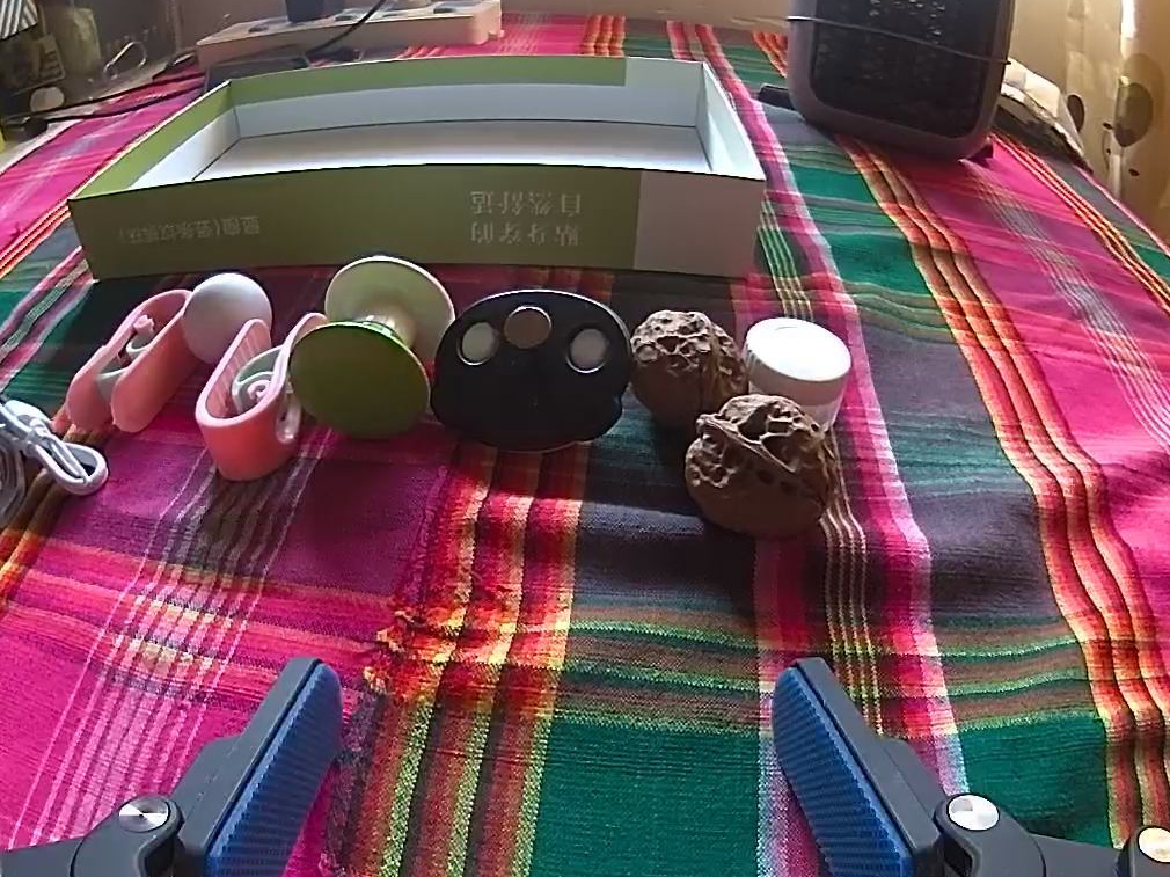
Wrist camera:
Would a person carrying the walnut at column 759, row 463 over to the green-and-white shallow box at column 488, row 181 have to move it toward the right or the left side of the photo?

Left

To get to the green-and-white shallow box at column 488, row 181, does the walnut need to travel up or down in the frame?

Up

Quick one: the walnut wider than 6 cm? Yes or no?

No

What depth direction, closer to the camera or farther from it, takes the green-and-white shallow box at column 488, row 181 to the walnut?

Closer

